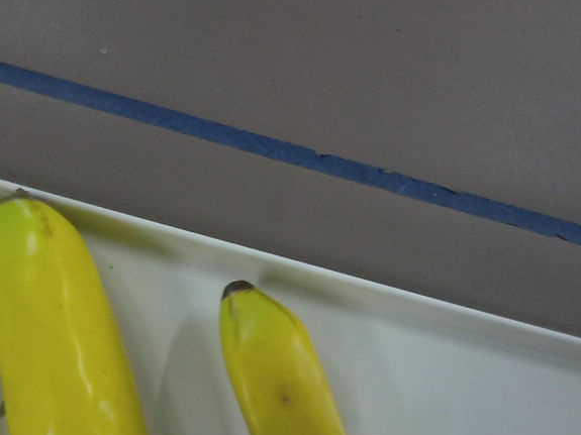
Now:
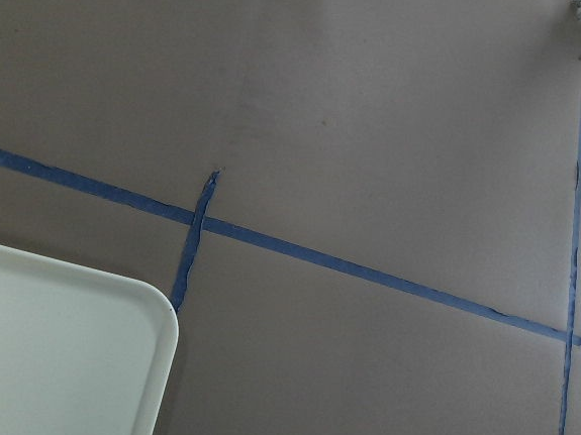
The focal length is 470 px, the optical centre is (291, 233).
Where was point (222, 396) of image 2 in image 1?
out of view
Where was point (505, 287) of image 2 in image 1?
out of view
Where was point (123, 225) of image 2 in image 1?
[559, 266]
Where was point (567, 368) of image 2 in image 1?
out of view
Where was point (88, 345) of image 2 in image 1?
out of view
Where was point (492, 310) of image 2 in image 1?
out of view
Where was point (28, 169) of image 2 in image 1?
[435, 196]
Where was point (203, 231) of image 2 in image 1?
out of view
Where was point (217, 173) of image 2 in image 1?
out of view
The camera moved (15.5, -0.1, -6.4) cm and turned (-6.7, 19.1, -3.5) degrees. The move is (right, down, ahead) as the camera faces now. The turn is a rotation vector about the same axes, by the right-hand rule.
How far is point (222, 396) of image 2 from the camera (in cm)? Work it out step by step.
In image 1: out of view, so can't triangulate
Depth: about 32.1 cm
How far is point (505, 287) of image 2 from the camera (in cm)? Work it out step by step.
In image 1: out of view, so can't triangulate
Depth: about 45.2 cm
